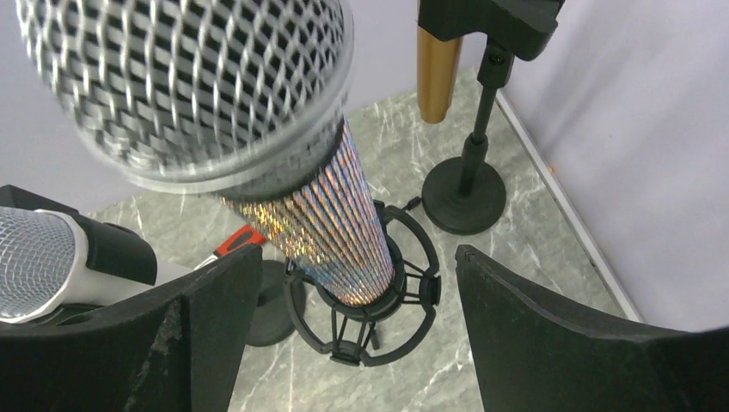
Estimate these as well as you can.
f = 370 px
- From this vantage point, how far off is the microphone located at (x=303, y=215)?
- 10 cm.
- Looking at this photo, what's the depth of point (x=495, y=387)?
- 10 cm.
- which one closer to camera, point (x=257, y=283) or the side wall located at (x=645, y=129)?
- Point (x=257, y=283).
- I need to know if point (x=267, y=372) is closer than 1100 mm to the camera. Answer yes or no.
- Yes.
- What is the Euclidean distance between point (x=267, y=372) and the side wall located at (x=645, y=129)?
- 49 cm.
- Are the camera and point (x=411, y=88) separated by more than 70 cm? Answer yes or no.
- No.
